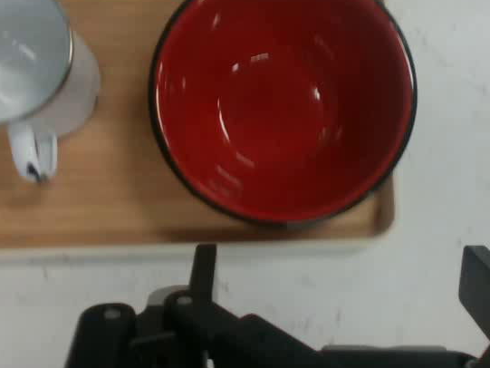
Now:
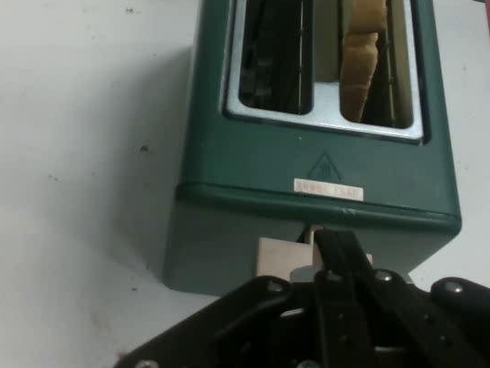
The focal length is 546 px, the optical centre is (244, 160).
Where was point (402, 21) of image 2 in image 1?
out of view
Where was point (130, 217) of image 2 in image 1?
out of view
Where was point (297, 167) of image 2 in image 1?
out of view
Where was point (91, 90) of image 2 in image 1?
out of view
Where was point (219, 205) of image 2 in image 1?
out of view
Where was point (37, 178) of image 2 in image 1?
out of view
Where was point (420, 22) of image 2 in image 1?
out of view
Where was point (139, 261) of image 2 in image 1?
out of view
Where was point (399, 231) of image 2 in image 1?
out of view
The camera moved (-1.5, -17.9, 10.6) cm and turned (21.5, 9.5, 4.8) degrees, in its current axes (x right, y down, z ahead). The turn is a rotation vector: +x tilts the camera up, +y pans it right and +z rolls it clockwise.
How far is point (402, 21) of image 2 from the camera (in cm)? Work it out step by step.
In image 1: out of view, so can't triangulate
Depth ≈ 29.9 cm
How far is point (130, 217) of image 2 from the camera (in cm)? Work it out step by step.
In image 1: out of view, so can't triangulate
Depth ≈ 38.7 cm
